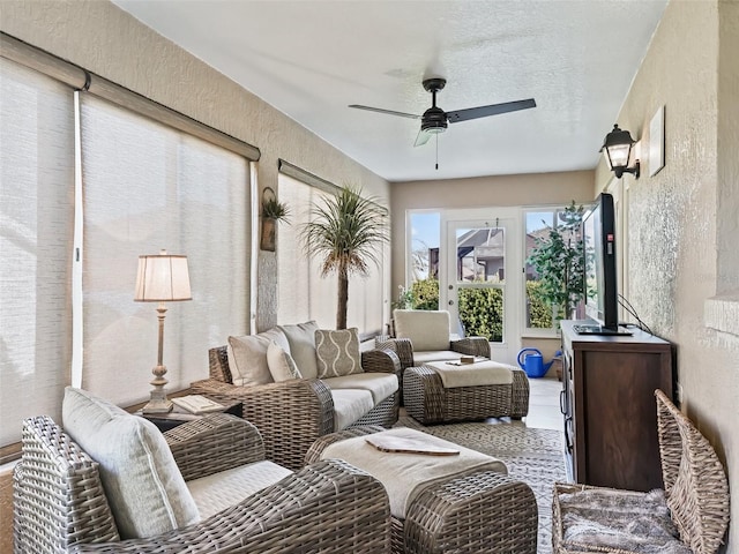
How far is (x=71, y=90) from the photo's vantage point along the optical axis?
2.31 m

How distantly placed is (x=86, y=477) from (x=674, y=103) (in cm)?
263

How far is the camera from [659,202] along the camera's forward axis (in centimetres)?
261

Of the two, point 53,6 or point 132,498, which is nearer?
point 132,498

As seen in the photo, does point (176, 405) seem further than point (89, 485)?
Yes

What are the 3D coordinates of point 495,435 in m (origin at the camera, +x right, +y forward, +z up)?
(0.97, 3.96, -1.22)

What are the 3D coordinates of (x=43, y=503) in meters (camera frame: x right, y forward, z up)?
(-0.83, 1.31, -0.58)

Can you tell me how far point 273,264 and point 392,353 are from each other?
1203 mm

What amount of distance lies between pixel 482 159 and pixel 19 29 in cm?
460

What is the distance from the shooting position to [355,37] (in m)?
2.84

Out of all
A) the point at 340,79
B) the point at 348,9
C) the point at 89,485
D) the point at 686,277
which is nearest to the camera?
the point at 89,485

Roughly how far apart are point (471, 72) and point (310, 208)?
2049 millimetres

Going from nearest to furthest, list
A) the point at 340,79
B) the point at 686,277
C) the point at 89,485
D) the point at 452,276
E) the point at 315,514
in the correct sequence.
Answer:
the point at 89,485 → the point at 315,514 → the point at 686,277 → the point at 340,79 → the point at 452,276

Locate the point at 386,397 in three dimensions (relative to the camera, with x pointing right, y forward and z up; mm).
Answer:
(123, 3777, -886)

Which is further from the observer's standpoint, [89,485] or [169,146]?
[169,146]

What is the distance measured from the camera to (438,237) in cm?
705

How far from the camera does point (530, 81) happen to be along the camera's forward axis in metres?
3.47

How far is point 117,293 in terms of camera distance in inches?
101

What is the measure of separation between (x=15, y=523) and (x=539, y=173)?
632cm

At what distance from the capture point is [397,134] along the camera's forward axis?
4738 mm

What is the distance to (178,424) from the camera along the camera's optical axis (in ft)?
7.64

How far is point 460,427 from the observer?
4188 millimetres

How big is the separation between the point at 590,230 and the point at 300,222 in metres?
2.49
